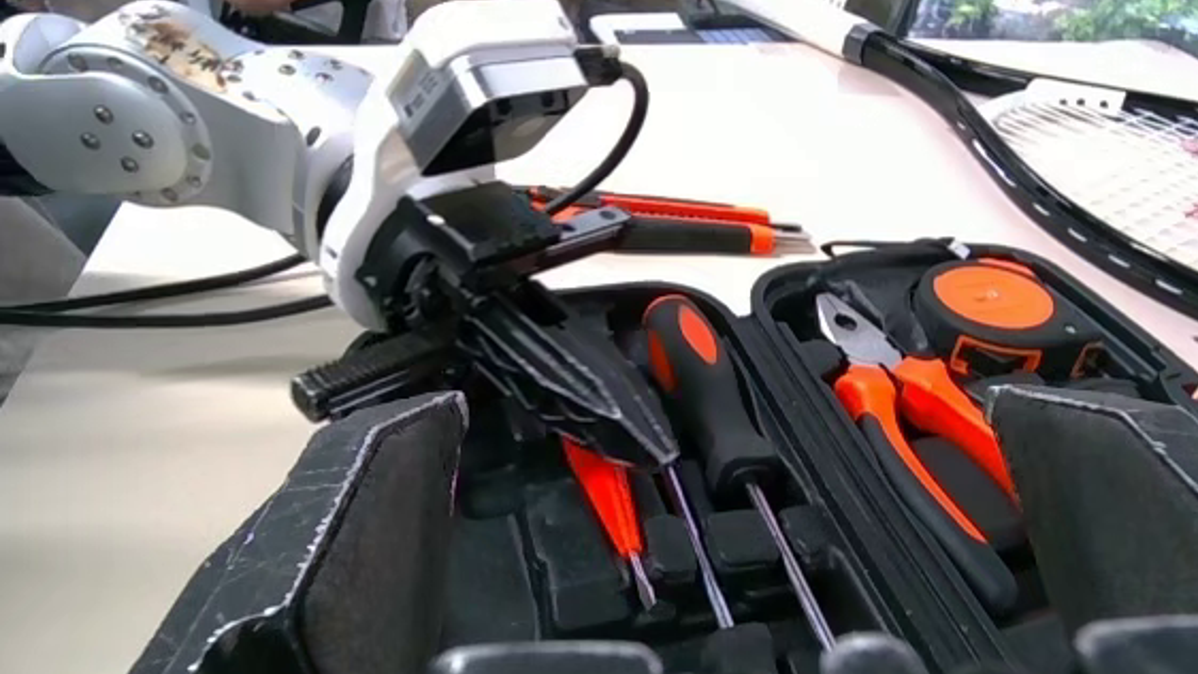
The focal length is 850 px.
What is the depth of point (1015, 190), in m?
0.452
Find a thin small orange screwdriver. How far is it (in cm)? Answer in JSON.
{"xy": [604, 483], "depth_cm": 24.6}
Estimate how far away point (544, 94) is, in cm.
21.1
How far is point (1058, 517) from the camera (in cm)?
8.6
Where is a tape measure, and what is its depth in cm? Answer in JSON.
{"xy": [992, 318], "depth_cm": 31.0}
